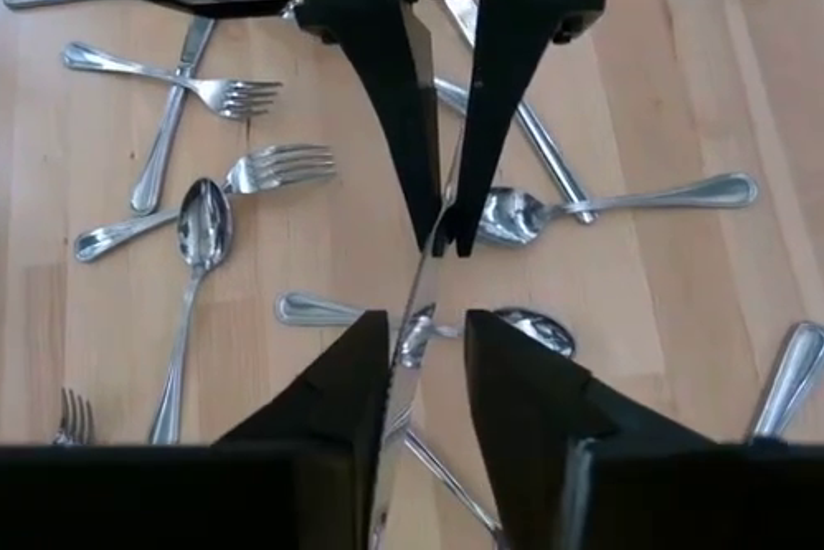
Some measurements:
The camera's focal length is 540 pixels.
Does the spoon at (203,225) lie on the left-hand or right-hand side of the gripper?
Left.
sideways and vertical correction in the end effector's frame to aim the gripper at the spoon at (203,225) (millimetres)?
122 millimetres to the left and 52 millimetres down.
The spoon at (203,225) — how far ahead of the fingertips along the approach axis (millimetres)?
234 millimetres.
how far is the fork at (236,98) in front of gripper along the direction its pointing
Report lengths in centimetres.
29.5 centimetres.
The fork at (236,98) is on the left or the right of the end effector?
Left.
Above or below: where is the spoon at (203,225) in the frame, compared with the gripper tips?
Above.
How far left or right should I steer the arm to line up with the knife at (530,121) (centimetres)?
8.9 centimetres to the right.
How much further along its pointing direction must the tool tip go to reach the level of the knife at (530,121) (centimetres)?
25.8 centimetres.
